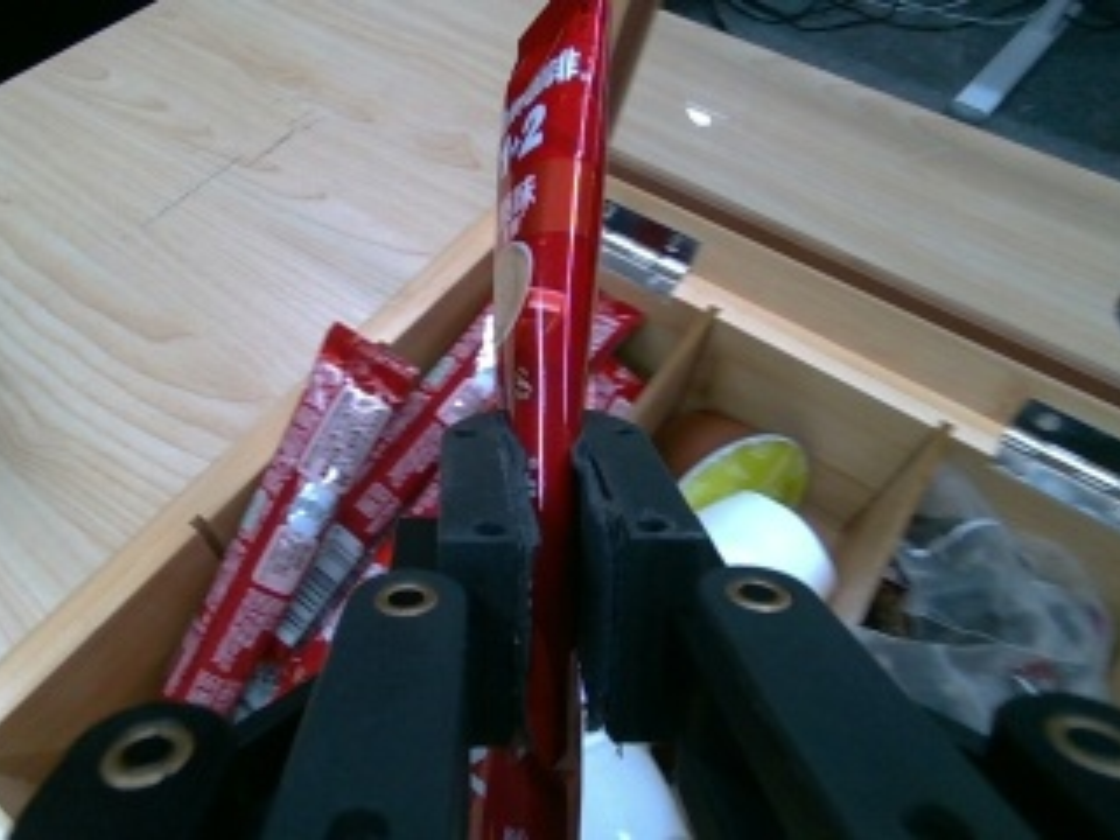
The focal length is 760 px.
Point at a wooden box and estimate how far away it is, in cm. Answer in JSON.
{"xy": [834, 337], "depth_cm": 21.7}
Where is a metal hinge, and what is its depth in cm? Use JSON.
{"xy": [1072, 463], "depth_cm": 19.6}
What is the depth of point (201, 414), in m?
0.293
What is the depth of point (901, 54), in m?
1.546
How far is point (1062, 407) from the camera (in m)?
0.195
